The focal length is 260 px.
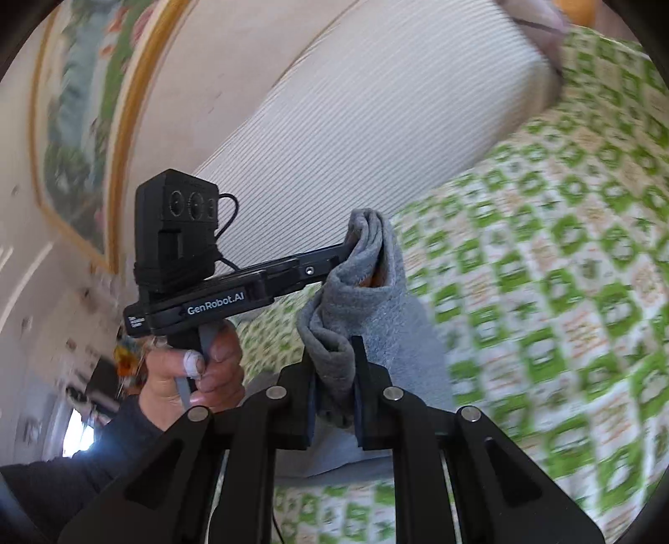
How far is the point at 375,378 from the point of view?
0.090m

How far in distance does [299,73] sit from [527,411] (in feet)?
2.043

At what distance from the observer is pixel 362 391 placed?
0.083m

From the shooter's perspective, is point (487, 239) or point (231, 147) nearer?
point (487, 239)

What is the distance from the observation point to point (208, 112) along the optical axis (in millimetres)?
593

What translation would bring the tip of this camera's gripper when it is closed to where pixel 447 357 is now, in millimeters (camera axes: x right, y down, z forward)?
(118, 47, 108)

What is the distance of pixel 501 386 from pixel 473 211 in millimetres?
229

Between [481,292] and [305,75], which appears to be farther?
[305,75]

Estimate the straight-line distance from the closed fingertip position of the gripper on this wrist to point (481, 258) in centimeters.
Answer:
22.4

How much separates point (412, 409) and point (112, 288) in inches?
89.91

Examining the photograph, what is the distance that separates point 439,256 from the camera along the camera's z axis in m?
0.320

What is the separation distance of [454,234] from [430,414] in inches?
11.77

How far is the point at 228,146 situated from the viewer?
54.1 centimetres

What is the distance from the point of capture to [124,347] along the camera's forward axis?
6.479 ft

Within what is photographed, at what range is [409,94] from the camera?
364 millimetres

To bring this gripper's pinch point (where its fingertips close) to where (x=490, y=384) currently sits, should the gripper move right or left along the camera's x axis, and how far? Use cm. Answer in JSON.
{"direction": "right", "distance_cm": 14.2}

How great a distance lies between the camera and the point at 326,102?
1.365 ft

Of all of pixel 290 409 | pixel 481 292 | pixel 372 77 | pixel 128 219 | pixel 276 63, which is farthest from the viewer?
pixel 128 219

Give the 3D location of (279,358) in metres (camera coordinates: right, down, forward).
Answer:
(-0.118, 0.183, 0.546)

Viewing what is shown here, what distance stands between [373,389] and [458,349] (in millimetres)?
191

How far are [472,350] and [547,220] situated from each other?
166mm

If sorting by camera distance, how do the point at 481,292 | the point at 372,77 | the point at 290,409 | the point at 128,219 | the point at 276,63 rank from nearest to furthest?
the point at 290,409
the point at 481,292
the point at 372,77
the point at 276,63
the point at 128,219

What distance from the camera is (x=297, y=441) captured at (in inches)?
2.59

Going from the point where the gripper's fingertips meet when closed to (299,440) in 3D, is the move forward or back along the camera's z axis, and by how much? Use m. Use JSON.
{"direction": "back", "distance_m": 0.063}

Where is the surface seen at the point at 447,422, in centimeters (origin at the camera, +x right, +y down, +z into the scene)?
(3.6, 4.6, 6.5)

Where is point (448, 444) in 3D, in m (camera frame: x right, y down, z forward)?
(0.037, 0.053, 0.063)
